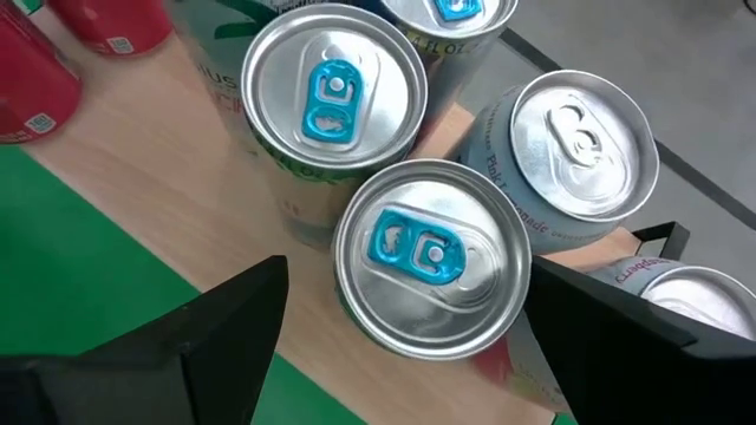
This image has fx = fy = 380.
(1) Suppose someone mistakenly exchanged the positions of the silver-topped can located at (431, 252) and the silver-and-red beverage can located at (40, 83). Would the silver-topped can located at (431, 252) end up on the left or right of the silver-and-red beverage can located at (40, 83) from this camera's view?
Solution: left
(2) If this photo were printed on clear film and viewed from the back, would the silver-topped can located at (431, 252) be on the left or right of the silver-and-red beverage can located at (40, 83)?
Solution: left
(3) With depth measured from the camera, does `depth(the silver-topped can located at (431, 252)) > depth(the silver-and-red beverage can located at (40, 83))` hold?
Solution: no
